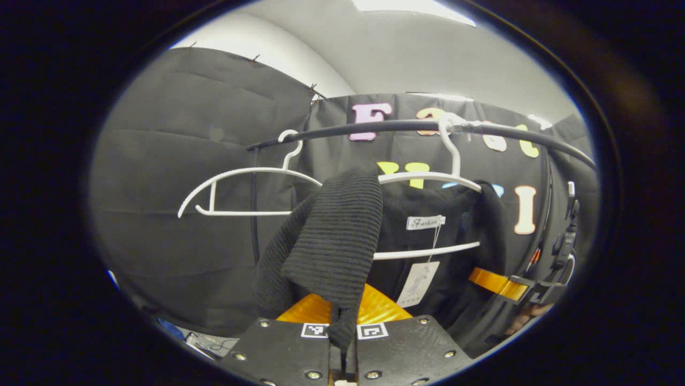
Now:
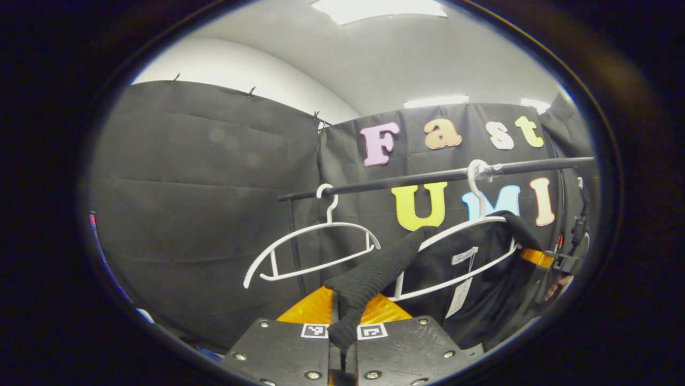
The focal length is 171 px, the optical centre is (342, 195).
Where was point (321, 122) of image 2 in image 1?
[316, 94]
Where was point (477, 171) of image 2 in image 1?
[451, 124]
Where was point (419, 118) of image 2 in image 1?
[415, 104]
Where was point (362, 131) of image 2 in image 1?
[354, 106]
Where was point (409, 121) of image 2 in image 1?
[403, 105]
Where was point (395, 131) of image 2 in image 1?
[387, 111]
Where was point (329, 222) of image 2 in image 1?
[284, 168]
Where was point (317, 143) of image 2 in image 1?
[308, 113]
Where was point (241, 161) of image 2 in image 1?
[227, 118]
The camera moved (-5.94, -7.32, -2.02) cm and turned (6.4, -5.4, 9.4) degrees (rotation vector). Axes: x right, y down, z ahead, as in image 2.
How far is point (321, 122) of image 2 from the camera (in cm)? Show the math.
Match in image 1: (316, 94)
Lens distortion: too large to triangulate
Depth ~ 143.6 cm
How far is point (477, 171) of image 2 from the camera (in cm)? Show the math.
Match in image 1: (451, 124)
Lens distortion: too large to triangulate
Depth ~ 19.1 cm
